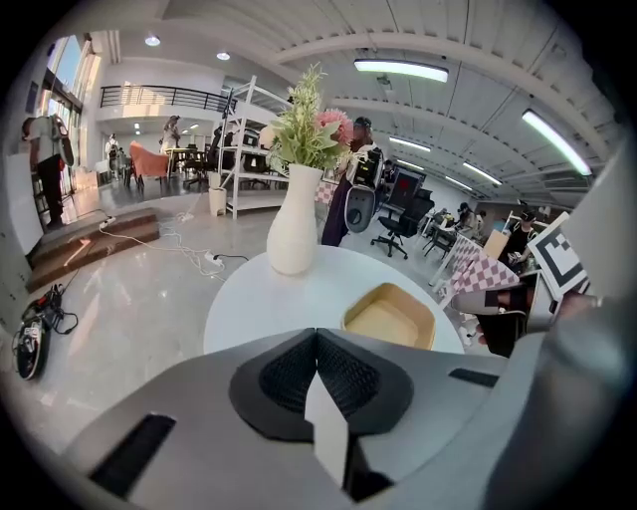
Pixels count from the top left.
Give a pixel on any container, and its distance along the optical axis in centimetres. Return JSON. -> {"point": [390, 317], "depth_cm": 23.9}
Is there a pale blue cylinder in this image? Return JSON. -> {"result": false}
